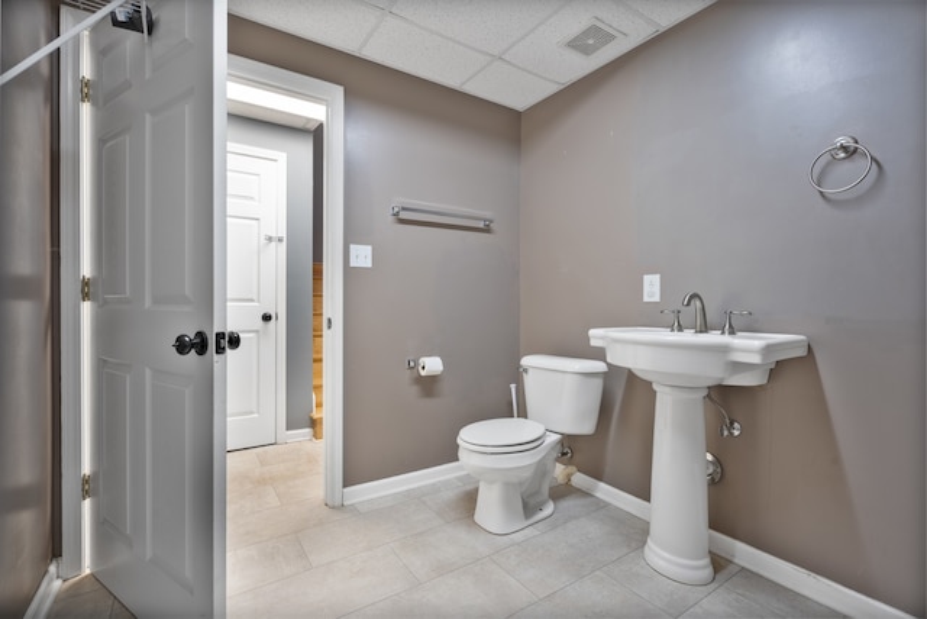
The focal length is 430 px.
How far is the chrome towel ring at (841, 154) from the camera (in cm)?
135.6
